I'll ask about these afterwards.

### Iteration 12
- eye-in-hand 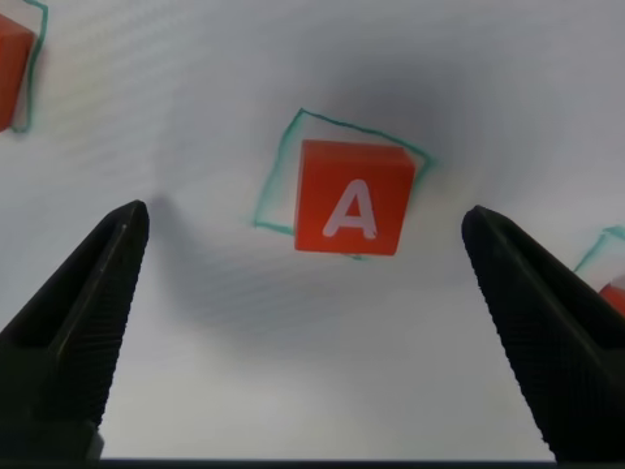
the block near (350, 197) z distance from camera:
4.5 in.
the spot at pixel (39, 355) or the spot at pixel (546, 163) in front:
The spot at pixel (39, 355).
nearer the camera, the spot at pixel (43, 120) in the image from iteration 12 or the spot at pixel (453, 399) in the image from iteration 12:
The spot at pixel (43, 120) in the image from iteration 12.

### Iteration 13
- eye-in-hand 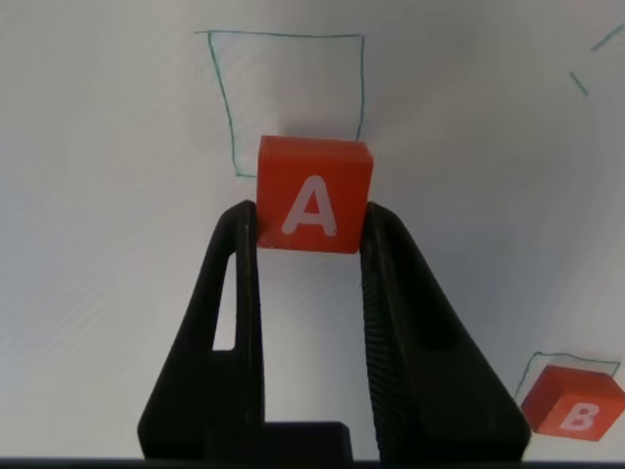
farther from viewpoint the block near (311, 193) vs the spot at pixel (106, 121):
The spot at pixel (106, 121).
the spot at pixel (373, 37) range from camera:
5.2 in.
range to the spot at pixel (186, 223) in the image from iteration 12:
5.2 in.

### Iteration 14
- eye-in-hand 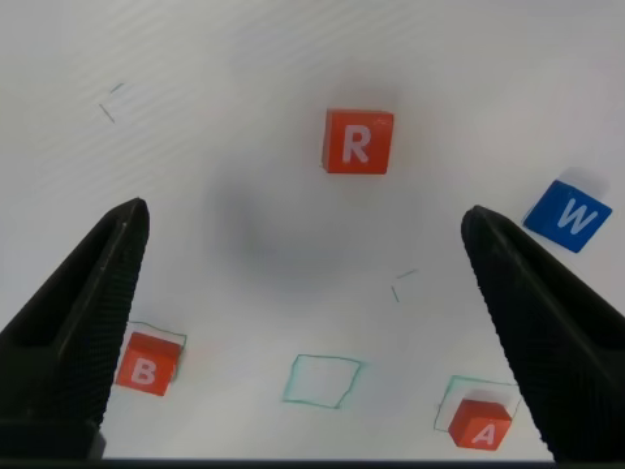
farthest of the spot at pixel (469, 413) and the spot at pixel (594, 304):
The spot at pixel (469, 413).

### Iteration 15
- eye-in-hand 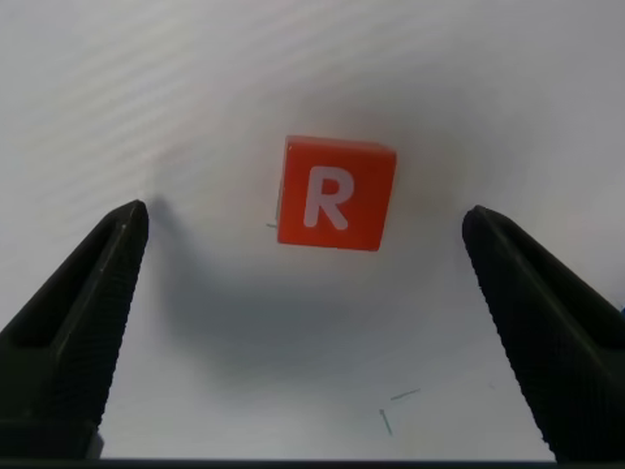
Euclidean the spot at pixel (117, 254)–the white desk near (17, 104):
2.4 in.

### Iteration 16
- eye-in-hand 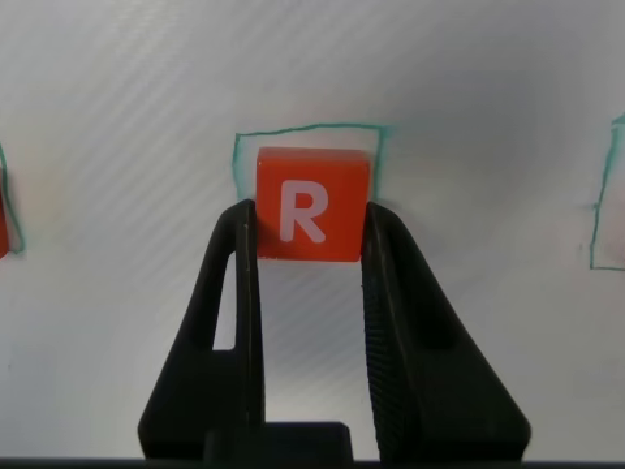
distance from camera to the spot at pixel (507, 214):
5.3 in.
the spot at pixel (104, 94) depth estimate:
4.4 in.
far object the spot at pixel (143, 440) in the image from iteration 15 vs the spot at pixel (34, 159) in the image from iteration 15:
The spot at pixel (143, 440) in the image from iteration 15.
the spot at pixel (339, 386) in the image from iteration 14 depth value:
11.0 in.
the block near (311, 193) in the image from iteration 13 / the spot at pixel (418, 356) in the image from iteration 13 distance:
2.0 in.
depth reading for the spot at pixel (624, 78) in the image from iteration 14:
8.9 in.
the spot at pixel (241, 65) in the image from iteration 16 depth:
4.4 in.
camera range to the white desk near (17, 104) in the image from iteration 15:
4.4 in.
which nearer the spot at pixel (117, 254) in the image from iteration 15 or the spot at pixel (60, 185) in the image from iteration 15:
The spot at pixel (117, 254) in the image from iteration 15.
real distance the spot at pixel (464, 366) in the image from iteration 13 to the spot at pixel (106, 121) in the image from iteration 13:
5.2 in.
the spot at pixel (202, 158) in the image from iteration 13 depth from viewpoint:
5.8 in.
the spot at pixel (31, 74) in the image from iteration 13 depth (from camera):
5.2 in.
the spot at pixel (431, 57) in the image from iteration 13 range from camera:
5.3 in.
